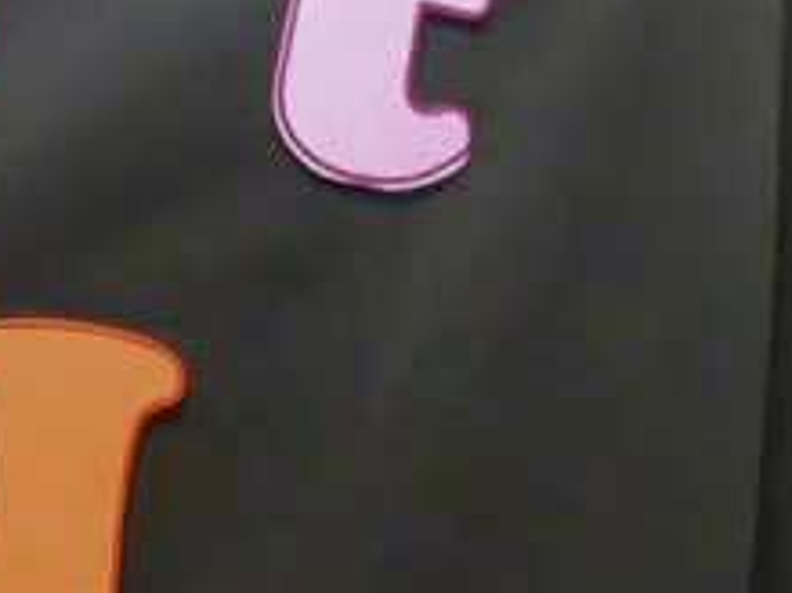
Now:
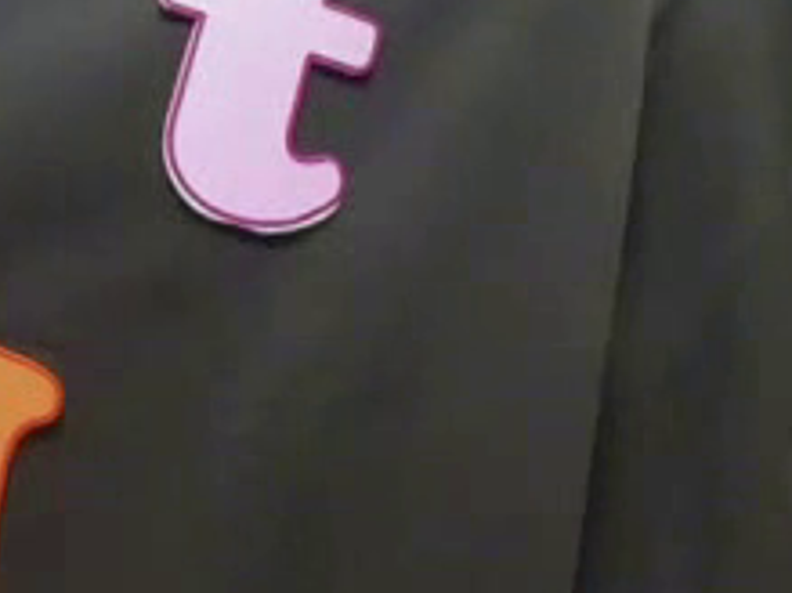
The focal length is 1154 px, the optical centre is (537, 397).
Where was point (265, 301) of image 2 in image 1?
[397, 263]
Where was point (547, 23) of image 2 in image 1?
out of view
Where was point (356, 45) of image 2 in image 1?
out of view
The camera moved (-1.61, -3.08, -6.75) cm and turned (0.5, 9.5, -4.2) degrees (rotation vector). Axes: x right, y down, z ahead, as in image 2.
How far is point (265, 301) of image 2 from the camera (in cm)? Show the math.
In image 1: (397, 263)
Lens distortion: too large to triangulate
Estimated depth: about 84.0 cm
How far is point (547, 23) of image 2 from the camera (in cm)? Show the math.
In image 1: out of view, so can't triangulate
Estimated depth: about 100.0 cm
